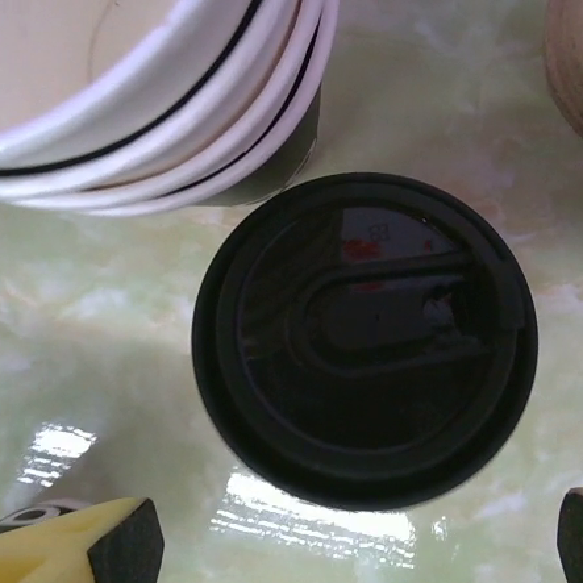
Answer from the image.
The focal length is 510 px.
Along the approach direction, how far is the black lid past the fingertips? Approx. 1.4 in.
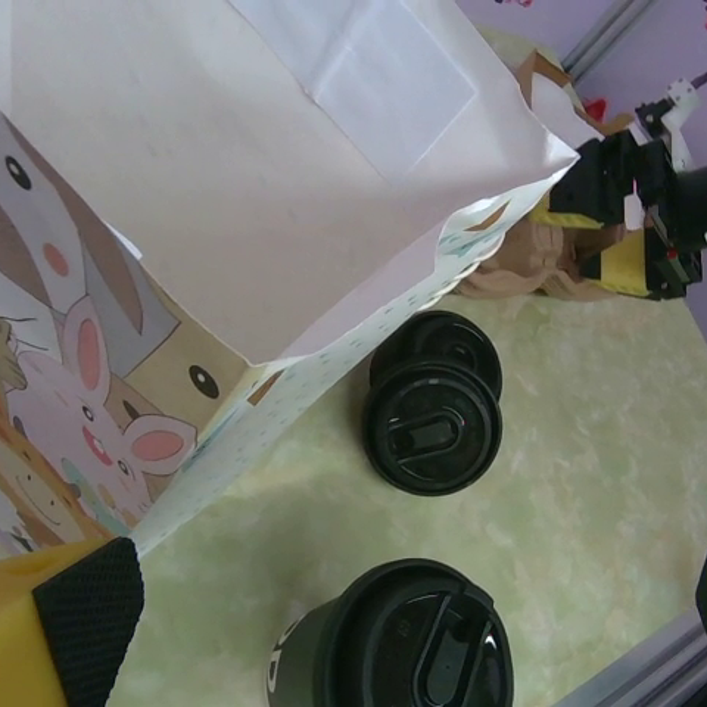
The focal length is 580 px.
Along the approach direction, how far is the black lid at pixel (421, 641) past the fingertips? Approx. 2.8 in.
